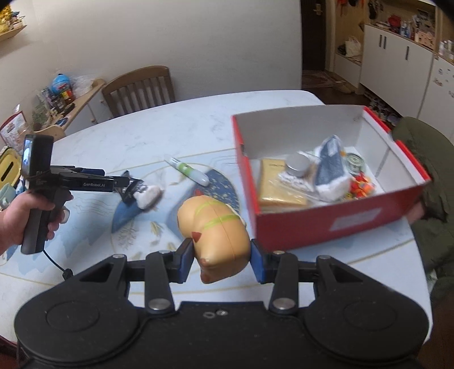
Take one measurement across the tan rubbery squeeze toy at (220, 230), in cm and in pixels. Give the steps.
Real span ≈ 3.6 cm
Edge pixels: (193, 243), (244, 220)
Span in pixels = √((244 − 193)² + (243 − 220)²) = 56 px
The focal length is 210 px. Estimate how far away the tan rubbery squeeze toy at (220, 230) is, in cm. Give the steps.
Depth = focal length × real span / span in pixels = 210 × 3.6 / 56 = 13.5 cm
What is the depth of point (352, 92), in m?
2.084
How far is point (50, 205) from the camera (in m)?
0.219
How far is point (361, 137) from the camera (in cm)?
36.5
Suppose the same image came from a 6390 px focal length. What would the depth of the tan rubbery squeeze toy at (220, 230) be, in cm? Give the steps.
Depth = focal length × real span / span in pixels = 6390 × 3.6 / 56 = 410.8 cm
